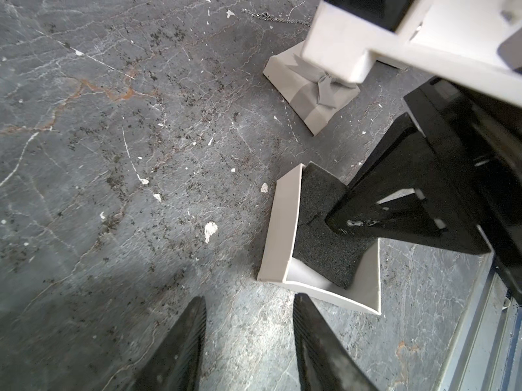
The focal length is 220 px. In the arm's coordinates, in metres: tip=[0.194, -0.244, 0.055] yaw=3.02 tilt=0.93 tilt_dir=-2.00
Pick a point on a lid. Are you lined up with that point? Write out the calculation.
Lid: at (310, 91)
Spot straight below the gripper: (223, 303)
Offset right in the picture ≈ 0.065 m
Offset up in the picture ≈ 0.156 m
Picture right, in the arm's axes = (cos(yaw), sin(yaw)) = (cos(3.02), sin(3.02)) = (-0.993, 0.121)
Picture up, in the arm's axes = (-sin(yaw), cos(yaw)) = (-0.121, -0.993)
Move = offset right × picture right + offset up × picture up = 0.065 × (-0.993, 0.121) + 0.156 × (-0.121, -0.993) = (-0.083, -0.147) m
New position = tip + move = (0.194, -0.244) + (-0.083, -0.147) = (0.111, -0.391) m
Distance to move = √((-0.083)² + (-0.147)²) = 0.169 m
Lined up (within 0.02 m)? 0.169 ≥ 0.02, so no
